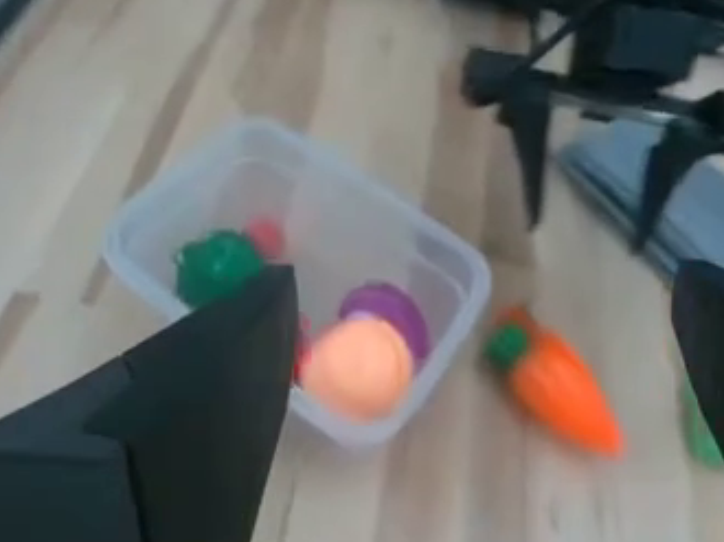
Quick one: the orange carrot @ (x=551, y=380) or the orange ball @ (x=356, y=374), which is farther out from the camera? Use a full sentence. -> Measured from the camera, the farther of the orange ball @ (x=356, y=374) and the orange carrot @ (x=551, y=380) is the orange carrot.
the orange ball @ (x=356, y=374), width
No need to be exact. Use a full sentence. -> Width-wise, the orange ball @ (x=356, y=374) comes in at 5 cm.
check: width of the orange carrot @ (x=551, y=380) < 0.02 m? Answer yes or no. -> No.
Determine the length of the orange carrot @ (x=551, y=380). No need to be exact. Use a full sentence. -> Measured along its longest side, the orange carrot @ (x=551, y=380) is about 9 cm.
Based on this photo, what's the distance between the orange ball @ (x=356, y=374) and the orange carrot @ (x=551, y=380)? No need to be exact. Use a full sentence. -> The distance from the orange ball @ (x=356, y=374) to the orange carrot @ (x=551, y=380) is 13 cm.
